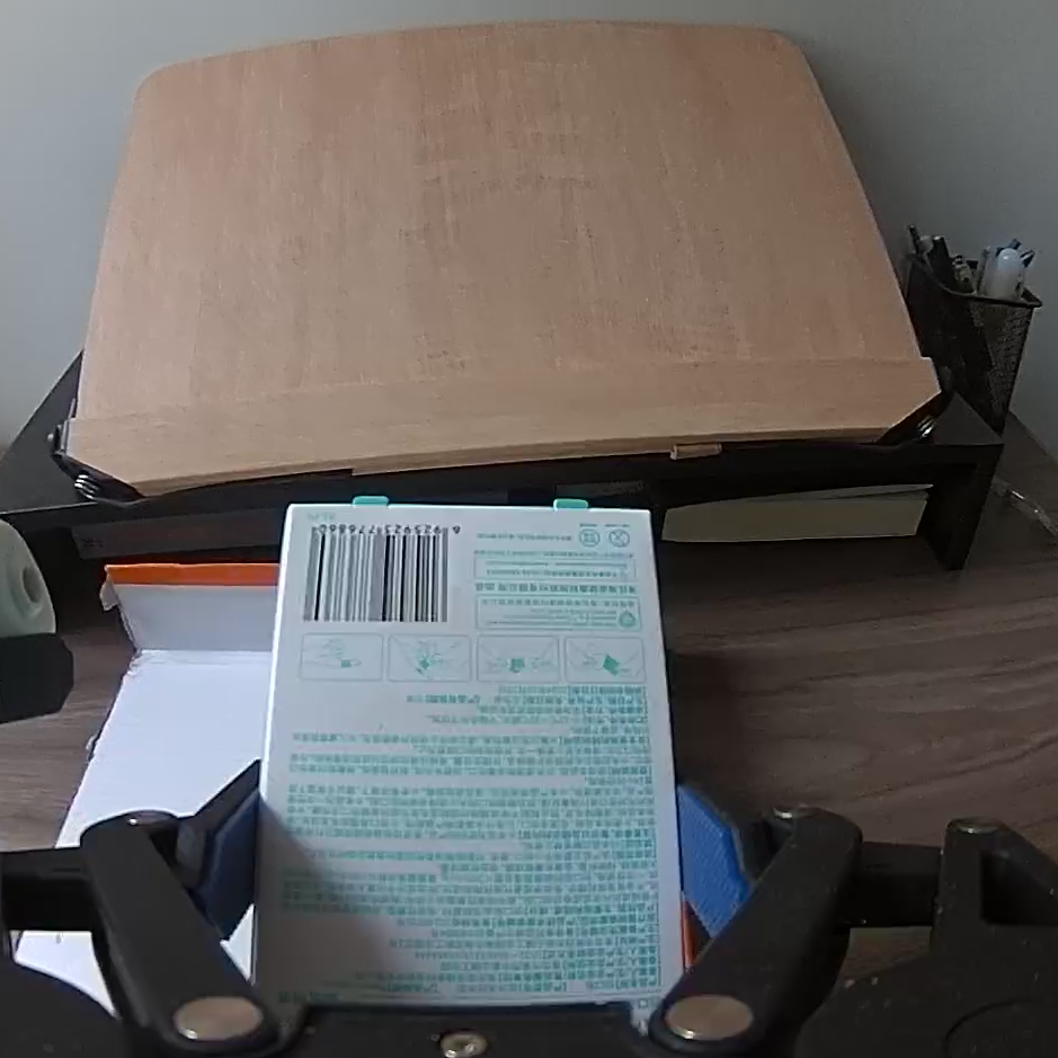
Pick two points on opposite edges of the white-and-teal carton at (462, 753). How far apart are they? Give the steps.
Real size ≈ 6.1 cm
Endpoints: (264, 750), (673, 757)
Size in pixels = √((673 - 264)² + (757 - 750)²) = 409 px
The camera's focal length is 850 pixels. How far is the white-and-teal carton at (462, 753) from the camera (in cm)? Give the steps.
Depth = focal length × real size / size in pixels = 850 × 6.1 / 409 = 12.7 cm
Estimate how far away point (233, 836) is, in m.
0.105
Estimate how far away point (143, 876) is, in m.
0.079
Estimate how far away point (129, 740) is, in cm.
32.8
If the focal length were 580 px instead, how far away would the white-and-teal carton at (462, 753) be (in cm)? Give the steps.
Depth = focal length × real size / size in pixels = 580 × 6.1 / 409 = 8.7 cm
